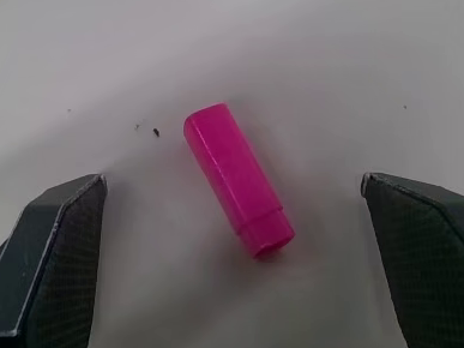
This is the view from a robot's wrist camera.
### Longest side of the tiny bright pink cap — how long?
3.3 cm

### Find the true width of the tiny bright pink cap.
1.1 cm

